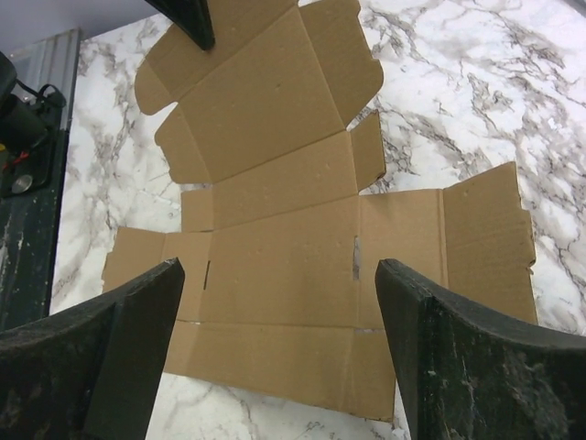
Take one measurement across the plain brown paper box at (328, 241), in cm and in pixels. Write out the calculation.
True size ≈ 24.3 cm
Edges: (302, 403), (363, 35)
Size in pixels = √((363 − 302)² + (403 − 35)²) = 373 px
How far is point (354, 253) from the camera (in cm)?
24.7
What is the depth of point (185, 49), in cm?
31.2
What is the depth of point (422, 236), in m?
0.218
